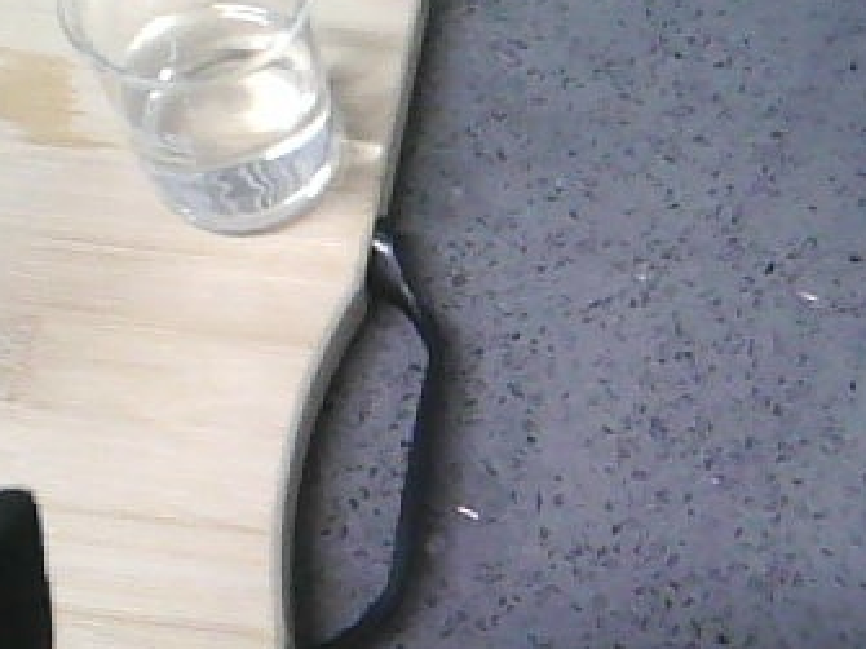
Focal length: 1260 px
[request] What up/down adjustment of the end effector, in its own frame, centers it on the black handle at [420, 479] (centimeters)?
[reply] down by 7.0 cm
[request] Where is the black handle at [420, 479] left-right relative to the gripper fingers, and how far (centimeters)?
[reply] left by 1.5 cm
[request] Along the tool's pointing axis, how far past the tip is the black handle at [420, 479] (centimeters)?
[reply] 13.0 cm
